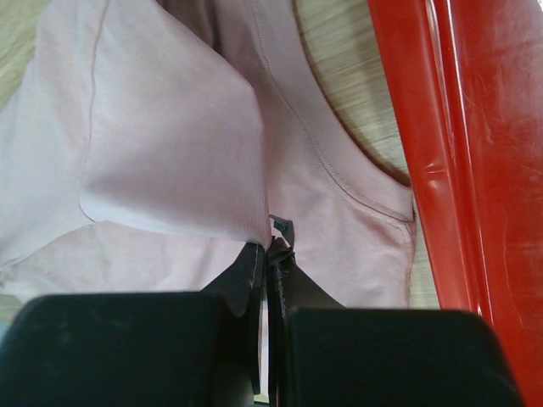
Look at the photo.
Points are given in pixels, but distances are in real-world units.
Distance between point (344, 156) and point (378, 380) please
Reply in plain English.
The direct distance between point (344, 156) and point (378, 380) works out to 7 in.
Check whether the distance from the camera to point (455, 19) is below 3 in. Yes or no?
No
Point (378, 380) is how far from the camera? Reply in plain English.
Point (378, 380) has a depth from the camera of 1 in.
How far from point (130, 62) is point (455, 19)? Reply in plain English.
Straight-line distance, point (455, 19) to point (130, 62): 7 in.
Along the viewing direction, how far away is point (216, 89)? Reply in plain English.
The camera's distance to point (216, 89) comes out to 7 in.
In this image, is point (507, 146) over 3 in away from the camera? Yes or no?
Yes
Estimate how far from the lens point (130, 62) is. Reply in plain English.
In camera coordinates, point (130, 62) has a depth of 8 in.
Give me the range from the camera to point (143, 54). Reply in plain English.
The camera is separated from point (143, 54) by 7 in.
